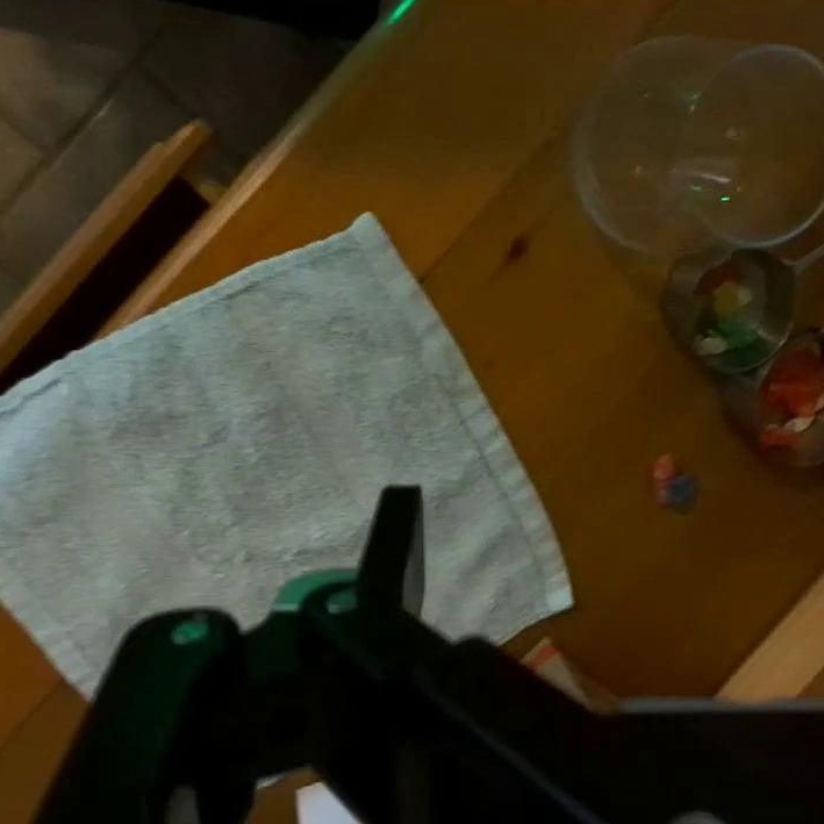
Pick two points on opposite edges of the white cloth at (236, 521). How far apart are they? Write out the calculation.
Actual span ≈ 23.1 cm
Endpoints: (25, 626), (483, 400)
Span in pixels = √((483 − 25)² + (626 − 400)²) = 511 px
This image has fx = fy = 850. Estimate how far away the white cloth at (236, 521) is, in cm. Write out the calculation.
Depth = focal length × actual span / span in pixels = 850 × 23.1 / 511 = 38.4 cm
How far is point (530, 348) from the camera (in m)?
0.42
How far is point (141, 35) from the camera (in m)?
1.14
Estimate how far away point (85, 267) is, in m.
0.46
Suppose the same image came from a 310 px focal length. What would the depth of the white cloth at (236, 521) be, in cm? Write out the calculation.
Depth = focal length × actual span / span in pixels = 310 × 23.1 / 511 = 14.0 cm
